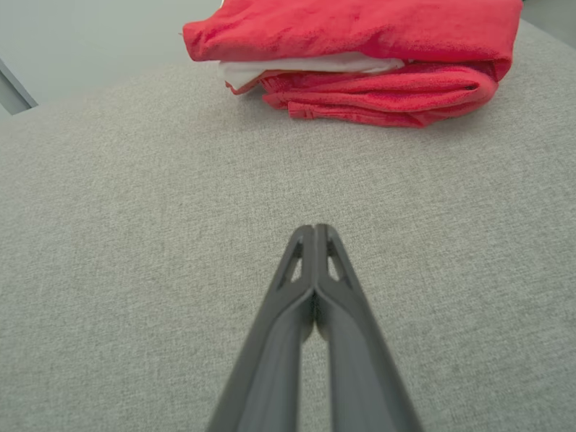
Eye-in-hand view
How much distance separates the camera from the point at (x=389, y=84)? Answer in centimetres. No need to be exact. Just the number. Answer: 21
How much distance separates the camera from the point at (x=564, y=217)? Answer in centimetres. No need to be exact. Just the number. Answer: 16
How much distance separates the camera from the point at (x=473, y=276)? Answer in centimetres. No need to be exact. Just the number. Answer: 16
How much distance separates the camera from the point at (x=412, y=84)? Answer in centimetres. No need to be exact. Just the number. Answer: 20
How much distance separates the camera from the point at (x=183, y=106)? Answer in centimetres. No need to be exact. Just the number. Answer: 30
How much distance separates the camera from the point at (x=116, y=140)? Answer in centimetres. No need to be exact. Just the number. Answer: 29
